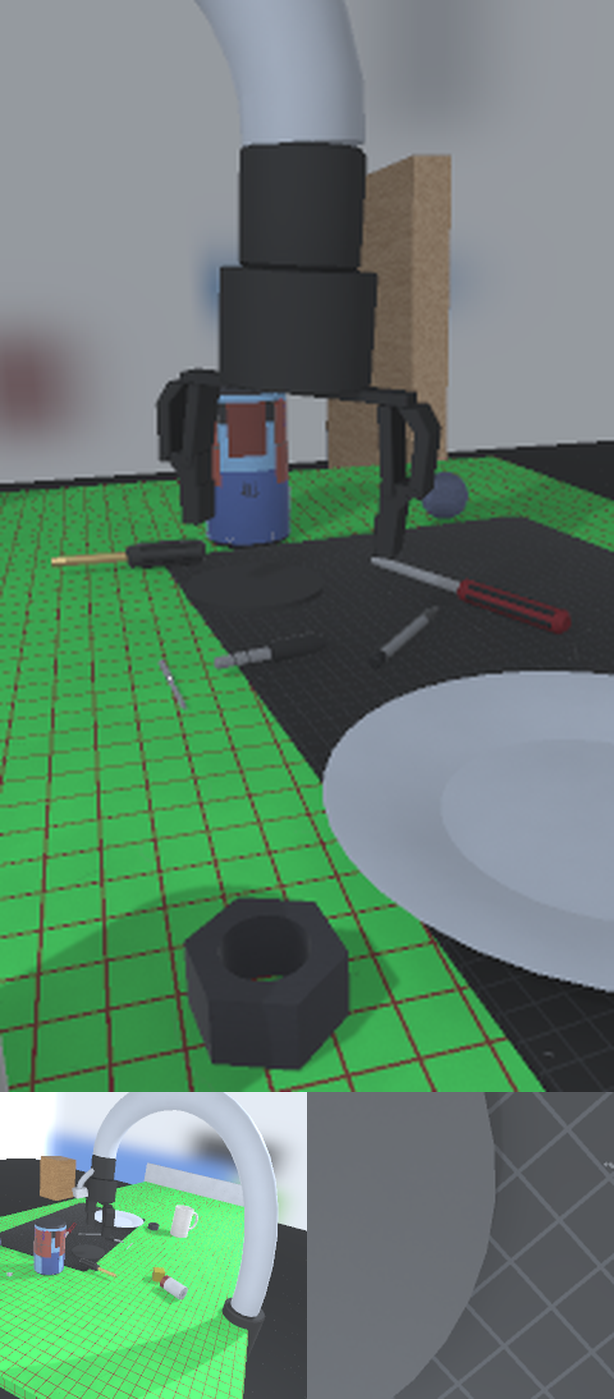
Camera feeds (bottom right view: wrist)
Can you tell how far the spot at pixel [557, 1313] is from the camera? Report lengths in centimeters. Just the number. 15.1
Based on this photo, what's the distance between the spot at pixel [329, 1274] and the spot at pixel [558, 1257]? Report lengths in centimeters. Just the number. 3.5
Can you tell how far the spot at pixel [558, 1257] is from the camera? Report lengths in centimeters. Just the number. 14.9
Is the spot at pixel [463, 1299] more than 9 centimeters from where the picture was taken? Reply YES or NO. YES
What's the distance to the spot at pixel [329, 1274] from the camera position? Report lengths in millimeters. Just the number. 145
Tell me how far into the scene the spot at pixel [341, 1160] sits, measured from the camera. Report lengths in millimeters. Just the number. 142
